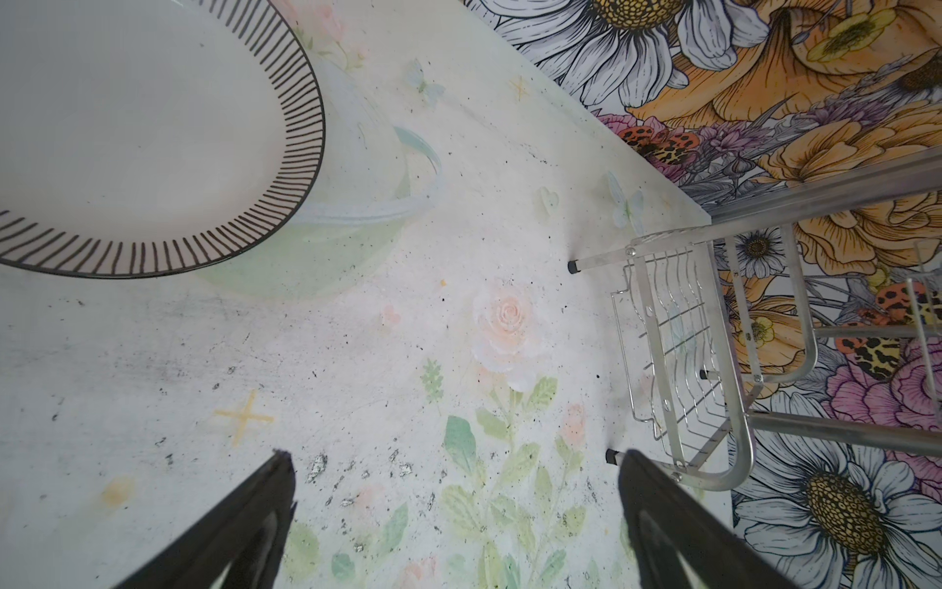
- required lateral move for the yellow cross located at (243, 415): left
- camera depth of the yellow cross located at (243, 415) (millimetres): 215
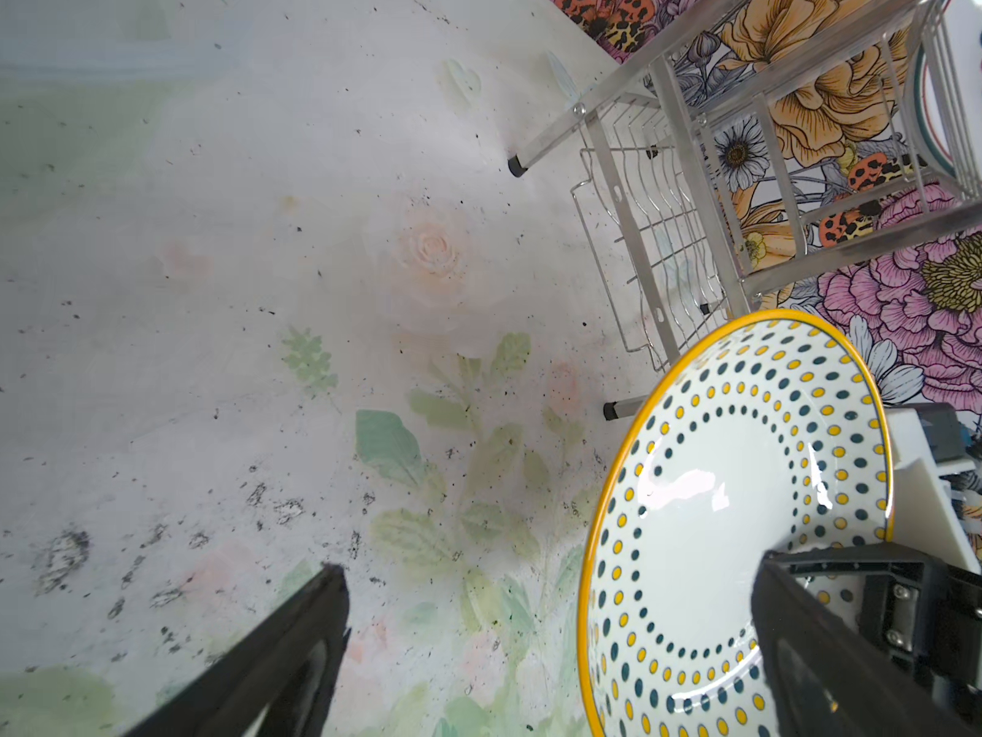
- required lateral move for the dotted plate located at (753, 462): right
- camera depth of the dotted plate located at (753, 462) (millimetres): 215
